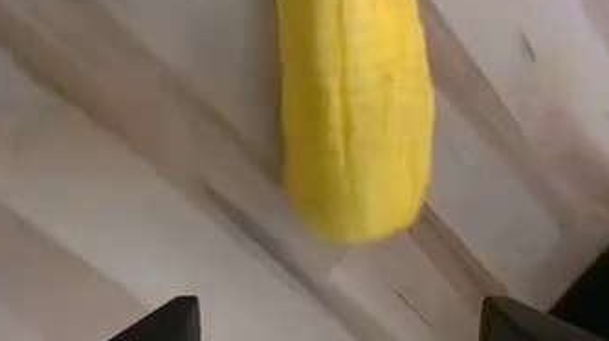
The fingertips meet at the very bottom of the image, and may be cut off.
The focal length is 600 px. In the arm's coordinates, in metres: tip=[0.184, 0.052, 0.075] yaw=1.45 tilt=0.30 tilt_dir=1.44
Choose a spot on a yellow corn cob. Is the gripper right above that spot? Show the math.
Yellow corn cob: pixel (358, 87)
Spot straight below the gripper: (249, 189)
Offset right in the image ≈ 0.022 m
Offset up in the image ≈ 0.035 m
Image right, in the arm's axes = (cos(yaw), sin(yaw)) = (cos(1.45), sin(1.45)) = (0.121, 0.993)
Image up, in the arm's axes = (-sin(yaw), cos(yaw)) = (-0.993, 0.121)
Move = offset right · image right + offset up · image up = 0.022 · (0.121, 0.993) + 0.035 · (-0.993, 0.121) = (-0.032, 0.026) m
New position = tip + move = (0.184, 0.052) + (-0.032, 0.026) = (0.152, 0.078) m
Length of the move = √((-0.032)² + 0.026²) = 0.041 m
Lined up (within 0.02 m)? 0.041 ≥ 0.02, so no
